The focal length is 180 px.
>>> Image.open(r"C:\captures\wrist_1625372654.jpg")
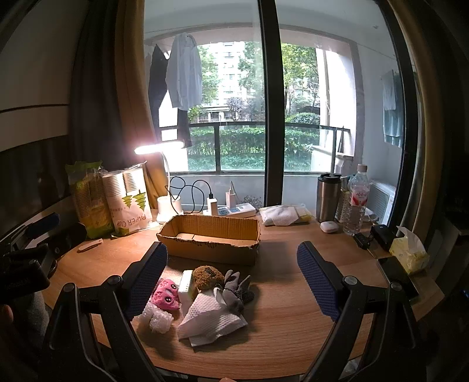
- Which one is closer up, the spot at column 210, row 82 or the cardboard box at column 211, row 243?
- The cardboard box at column 211, row 243
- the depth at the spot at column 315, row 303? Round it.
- About 11 in
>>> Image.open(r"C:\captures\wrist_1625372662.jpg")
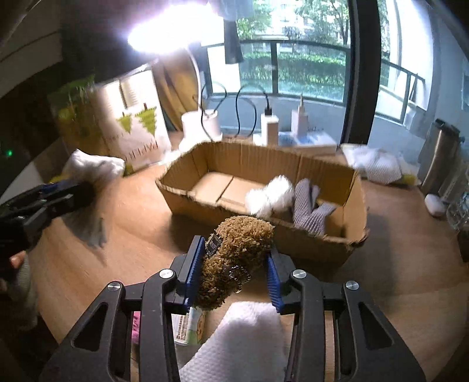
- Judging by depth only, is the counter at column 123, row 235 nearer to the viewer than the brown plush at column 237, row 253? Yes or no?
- No
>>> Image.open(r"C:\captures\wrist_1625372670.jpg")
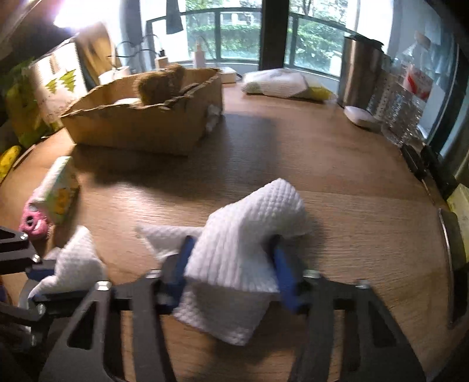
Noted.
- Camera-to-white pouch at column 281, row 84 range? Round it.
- About 11 in
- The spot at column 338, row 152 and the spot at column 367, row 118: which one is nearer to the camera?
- The spot at column 338, row 152
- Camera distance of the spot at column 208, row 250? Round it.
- About 4 in
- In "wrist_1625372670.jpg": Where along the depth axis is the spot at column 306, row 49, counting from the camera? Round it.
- About 53 in
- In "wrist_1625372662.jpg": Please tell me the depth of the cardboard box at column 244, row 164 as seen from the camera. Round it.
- About 12 in
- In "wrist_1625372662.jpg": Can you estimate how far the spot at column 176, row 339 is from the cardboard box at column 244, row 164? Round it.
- About 10 in
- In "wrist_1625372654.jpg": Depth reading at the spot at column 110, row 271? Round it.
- About 14 in
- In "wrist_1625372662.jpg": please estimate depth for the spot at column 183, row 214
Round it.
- About 10 in
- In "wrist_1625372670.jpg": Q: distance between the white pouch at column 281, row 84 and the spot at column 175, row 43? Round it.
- About 72 in
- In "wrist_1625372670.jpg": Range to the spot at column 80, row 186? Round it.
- About 7 in
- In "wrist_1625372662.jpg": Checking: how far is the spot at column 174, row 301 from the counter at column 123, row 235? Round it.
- About 9 in
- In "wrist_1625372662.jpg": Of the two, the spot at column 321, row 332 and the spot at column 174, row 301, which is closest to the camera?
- The spot at column 321, row 332
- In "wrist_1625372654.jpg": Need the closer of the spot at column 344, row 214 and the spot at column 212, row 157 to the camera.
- The spot at column 344, row 214
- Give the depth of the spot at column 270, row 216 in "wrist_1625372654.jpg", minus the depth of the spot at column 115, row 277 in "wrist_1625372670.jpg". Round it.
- 20 in
